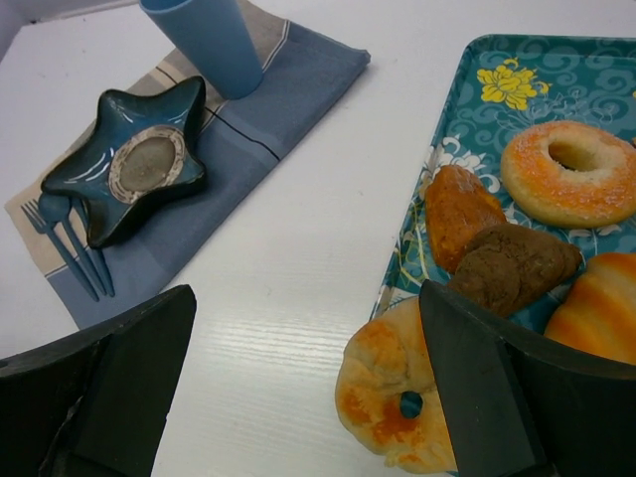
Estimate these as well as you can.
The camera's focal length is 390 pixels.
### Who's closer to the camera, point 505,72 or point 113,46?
Point 505,72

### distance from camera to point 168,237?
396 millimetres

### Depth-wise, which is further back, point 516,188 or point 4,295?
Point 4,295

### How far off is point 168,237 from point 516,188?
319 millimetres

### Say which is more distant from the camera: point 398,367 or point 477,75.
Point 477,75

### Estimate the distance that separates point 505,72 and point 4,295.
585 millimetres

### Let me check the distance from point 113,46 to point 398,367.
622 millimetres

